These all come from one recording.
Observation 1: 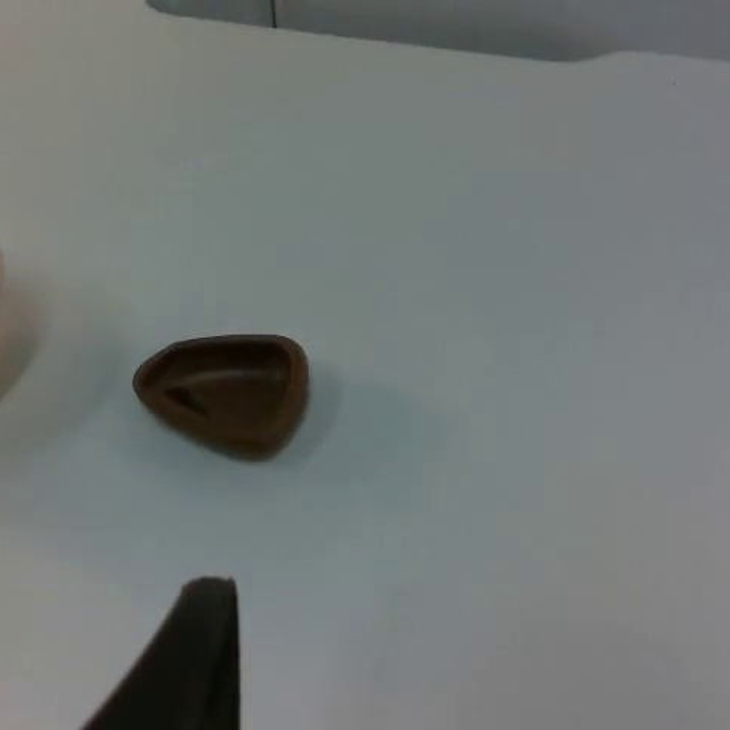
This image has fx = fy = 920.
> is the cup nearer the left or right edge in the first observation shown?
Left.
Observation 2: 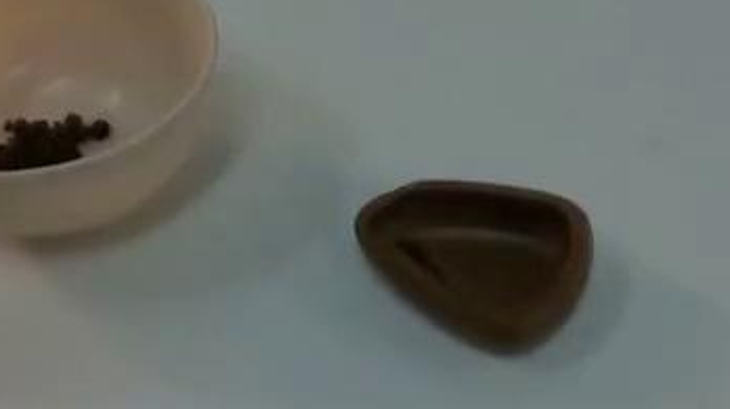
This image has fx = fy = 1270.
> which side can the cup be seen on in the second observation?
Right.
